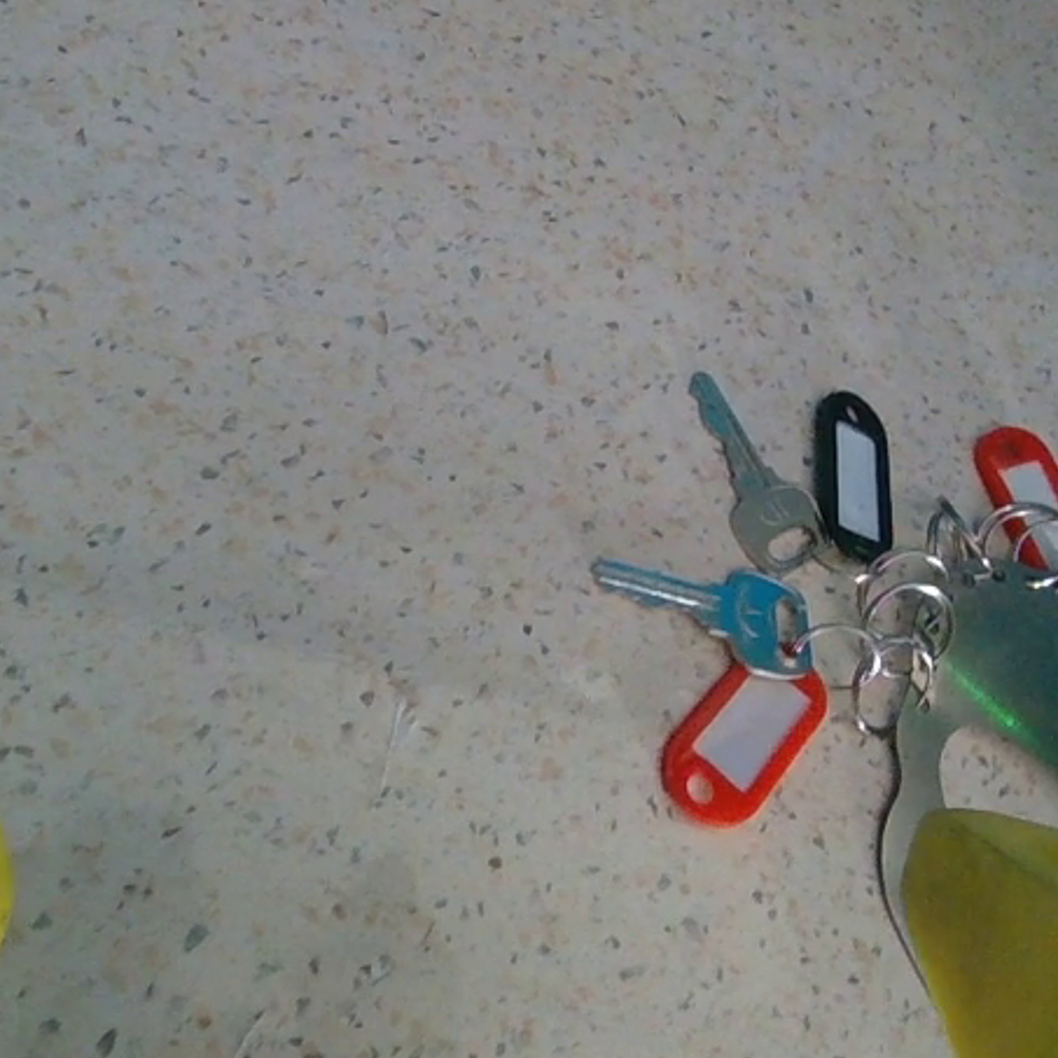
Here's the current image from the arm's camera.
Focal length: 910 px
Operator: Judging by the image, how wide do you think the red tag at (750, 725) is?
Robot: 24 millimeters.
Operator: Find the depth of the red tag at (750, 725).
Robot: 196 millimeters.
